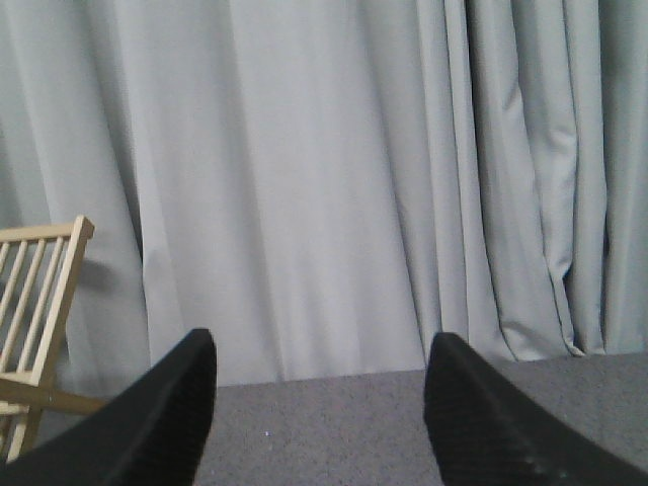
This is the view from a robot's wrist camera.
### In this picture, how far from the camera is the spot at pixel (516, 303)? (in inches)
25.4 inches.

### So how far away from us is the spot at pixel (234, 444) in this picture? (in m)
0.577 meters.

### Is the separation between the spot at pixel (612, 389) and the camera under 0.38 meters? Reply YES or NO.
NO.

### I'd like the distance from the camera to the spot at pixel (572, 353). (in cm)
66.1 centimeters.

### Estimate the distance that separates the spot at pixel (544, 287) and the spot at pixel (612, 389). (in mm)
136 millimeters.

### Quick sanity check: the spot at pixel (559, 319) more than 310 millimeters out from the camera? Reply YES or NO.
YES.

